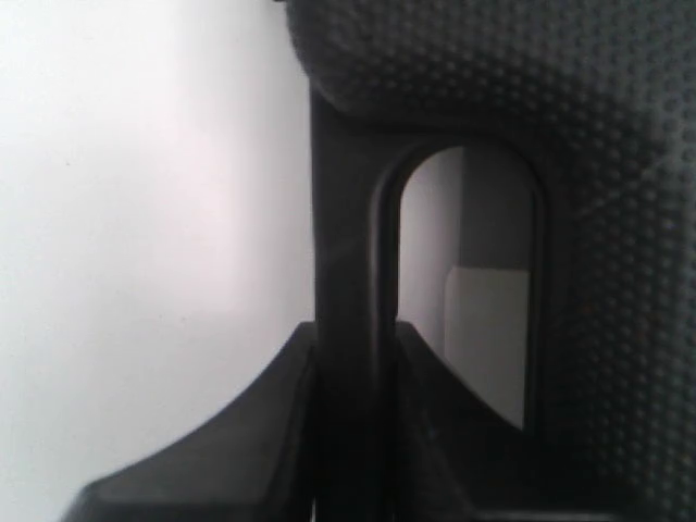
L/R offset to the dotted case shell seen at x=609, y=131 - Right by 0.031 m
